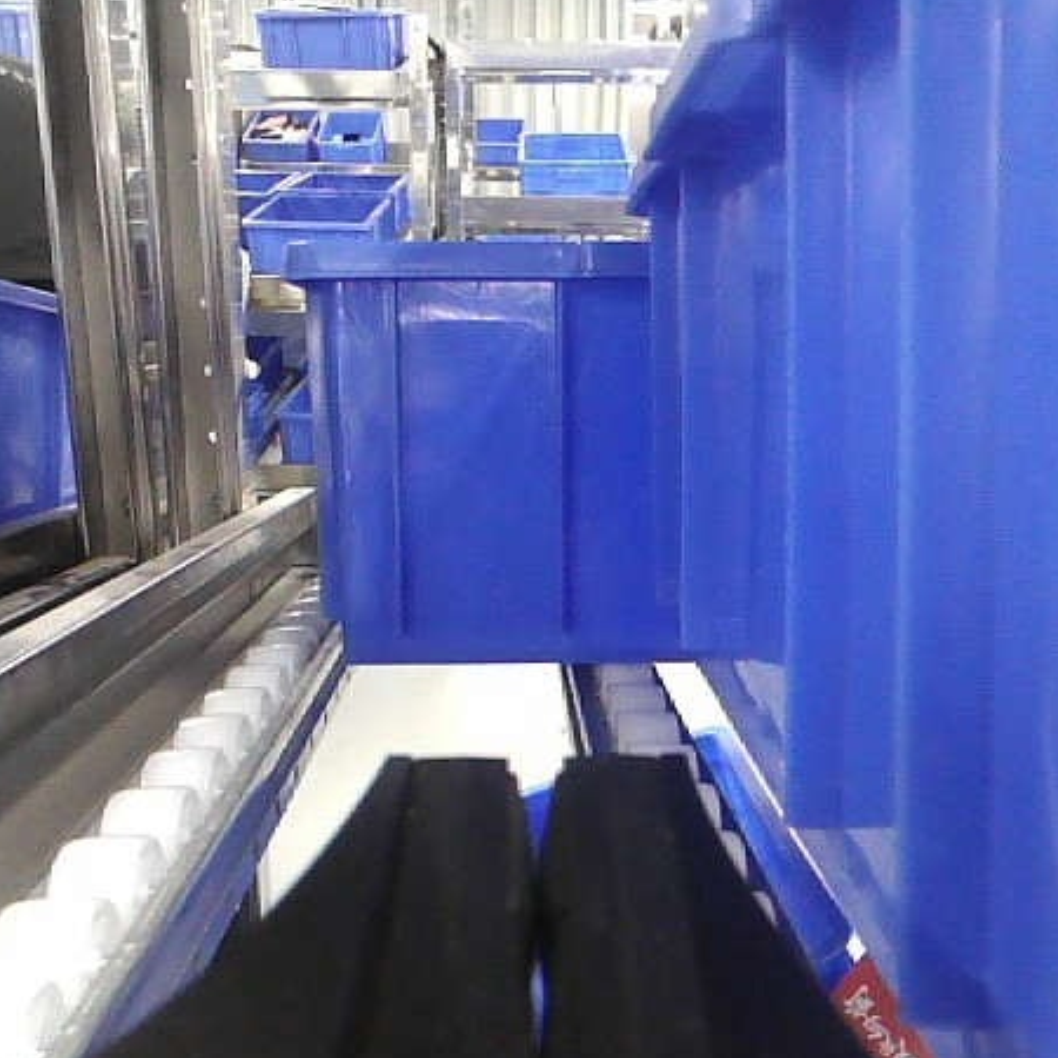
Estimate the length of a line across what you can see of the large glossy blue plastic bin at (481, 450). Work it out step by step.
True span ≈ 18.3 cm
Opposite edges: (479, 242), (483, 658)
Apparent span = √((483 - 479)² + (658 - 242)²) = 416 px
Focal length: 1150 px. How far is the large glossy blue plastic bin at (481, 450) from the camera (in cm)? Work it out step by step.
Distance from the camera = focal length × true span / apparent span = 1150 × 18.3 / 416 = 50.6 cm
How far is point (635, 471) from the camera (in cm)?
50.2
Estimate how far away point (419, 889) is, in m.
0.09
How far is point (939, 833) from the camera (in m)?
0.19
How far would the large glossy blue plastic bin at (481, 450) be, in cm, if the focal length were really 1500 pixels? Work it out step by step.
Distance from the camera = focal length × true span / apparent span = 1500 × 18.3 / 416 = 66.0 cm
